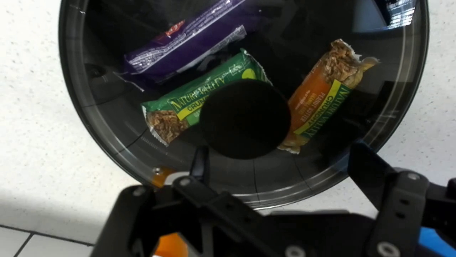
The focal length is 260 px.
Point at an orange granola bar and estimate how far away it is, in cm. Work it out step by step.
Location: (317, 98)
Edges: (302, 81), (336, 110)
Size in pixels = √((336 - 302)² + (110 - 81)²) = 45 px
Physical size ≈ 4.4 cm
Depth = focal length · physical size / size in pixels = 260 · 4.4 / 45 = 25.4 cm
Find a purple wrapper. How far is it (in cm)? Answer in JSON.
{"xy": [188, 44], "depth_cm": 21.9}
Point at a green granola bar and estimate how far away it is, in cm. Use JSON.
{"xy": [194, 94], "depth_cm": 24.9}
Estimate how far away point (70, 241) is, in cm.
40.7
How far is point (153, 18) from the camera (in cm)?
23.5
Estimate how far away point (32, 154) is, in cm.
32.1
